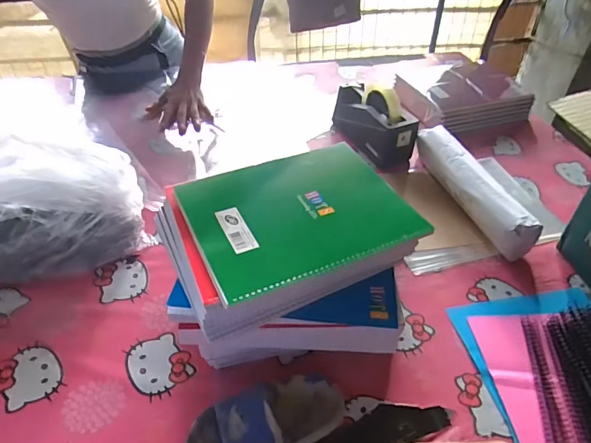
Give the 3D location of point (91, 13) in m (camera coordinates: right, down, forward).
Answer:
(-0.487, -0.495, 1.033)

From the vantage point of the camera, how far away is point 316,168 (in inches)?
23.00

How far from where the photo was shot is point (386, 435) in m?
0.490

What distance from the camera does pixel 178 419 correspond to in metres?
0.499

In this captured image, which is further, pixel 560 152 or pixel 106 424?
pixel 560 152

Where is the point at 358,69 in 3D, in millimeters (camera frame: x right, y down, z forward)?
(175, -420, 1198)

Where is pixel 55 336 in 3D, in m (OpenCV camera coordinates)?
(-0.320, 0.154, 0.577)

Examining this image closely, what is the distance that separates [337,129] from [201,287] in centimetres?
62.7

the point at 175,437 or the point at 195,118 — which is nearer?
the point at 175,437

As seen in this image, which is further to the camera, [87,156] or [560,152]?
[560,152]

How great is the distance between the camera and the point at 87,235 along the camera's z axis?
2.141 feet

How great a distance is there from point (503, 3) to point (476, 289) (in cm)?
173.7

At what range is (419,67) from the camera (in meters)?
1.205

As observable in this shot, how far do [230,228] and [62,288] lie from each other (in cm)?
31.7

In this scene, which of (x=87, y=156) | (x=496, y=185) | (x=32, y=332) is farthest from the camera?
(x=496, y=185)

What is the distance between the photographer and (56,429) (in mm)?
487

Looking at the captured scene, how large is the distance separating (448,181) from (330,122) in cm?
34.7

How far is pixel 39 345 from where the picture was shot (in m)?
0.569

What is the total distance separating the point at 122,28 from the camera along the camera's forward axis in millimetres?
1084

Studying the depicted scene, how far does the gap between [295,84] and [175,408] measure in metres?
0.902

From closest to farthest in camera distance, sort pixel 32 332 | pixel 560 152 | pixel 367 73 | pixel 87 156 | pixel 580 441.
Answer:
1. pixel 580 441
2. pixel 32 332
3. pixel 87 156
4. pixel 560 152
5. pixel 367 73

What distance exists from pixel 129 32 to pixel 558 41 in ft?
5.829

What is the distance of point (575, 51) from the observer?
1.819m
